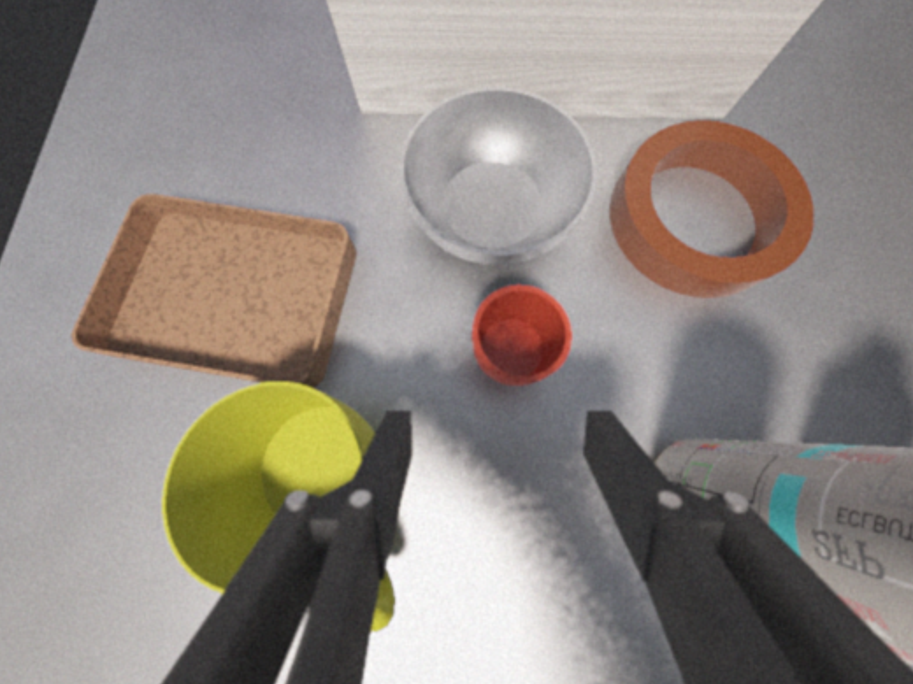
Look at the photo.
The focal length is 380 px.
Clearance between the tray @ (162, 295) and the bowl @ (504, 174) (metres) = 0.038
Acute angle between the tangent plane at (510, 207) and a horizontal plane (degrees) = 0
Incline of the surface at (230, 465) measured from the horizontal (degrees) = 84
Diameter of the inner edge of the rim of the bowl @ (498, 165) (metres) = 0.099
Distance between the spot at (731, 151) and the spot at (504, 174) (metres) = 0.136
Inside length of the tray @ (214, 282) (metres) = 0.123
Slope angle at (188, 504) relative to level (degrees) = 88
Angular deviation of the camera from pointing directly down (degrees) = 13
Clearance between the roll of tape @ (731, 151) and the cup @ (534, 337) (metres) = 0.069
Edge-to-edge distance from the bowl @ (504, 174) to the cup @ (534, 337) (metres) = 0.016
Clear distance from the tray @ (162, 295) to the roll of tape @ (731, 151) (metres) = 0.157
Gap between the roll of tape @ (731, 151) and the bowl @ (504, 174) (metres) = 0.024
